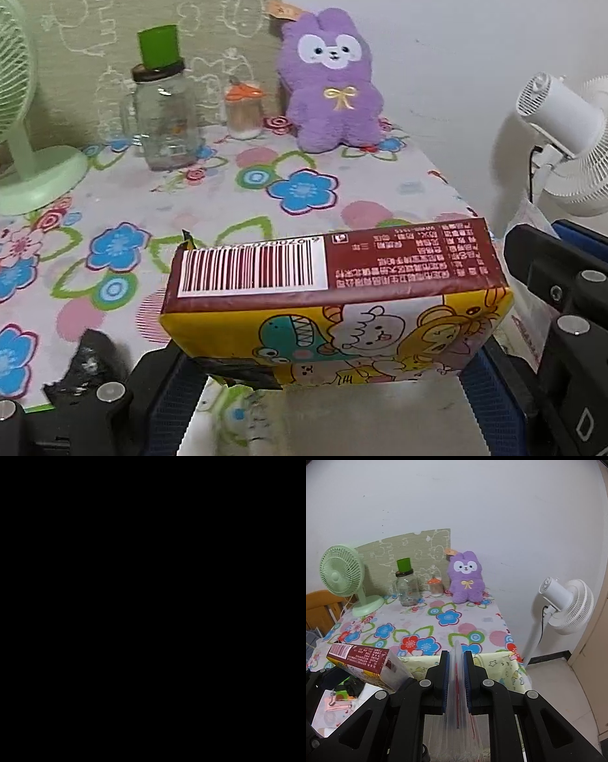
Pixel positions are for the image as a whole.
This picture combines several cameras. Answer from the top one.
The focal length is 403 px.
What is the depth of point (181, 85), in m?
0.464
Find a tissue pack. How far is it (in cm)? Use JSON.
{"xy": [339, 303], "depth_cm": 7.3}
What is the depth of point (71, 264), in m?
0.354
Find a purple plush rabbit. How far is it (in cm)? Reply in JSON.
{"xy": [333, 82], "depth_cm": 51.8}
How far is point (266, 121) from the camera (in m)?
0.628
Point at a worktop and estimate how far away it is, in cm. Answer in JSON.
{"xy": [211, 209], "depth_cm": 43.6}
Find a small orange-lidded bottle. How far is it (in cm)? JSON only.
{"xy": [244, 111], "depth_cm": 55.1}
